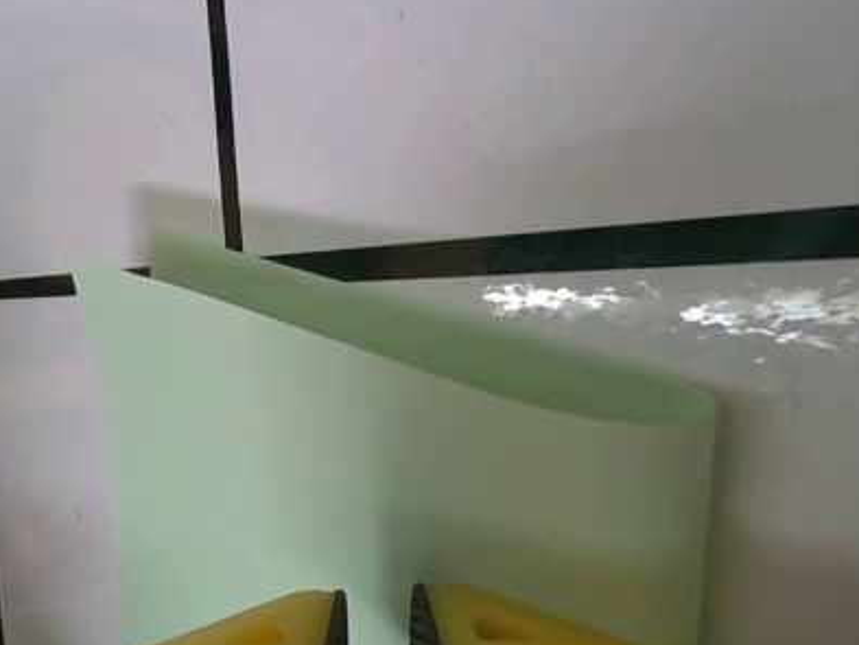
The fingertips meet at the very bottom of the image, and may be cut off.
Query: Gripper needs to face the folded paper @ (387,501). What's the shift across and up/down? [centimeters]
Result: Right: 0.1 centimeters, up: 0.8 centimeters.
Query: Along the tool's pointing axis, how far past the tip is the folded paper @ (387,501)? [centimeters]
Result: 1.2 centimeters.
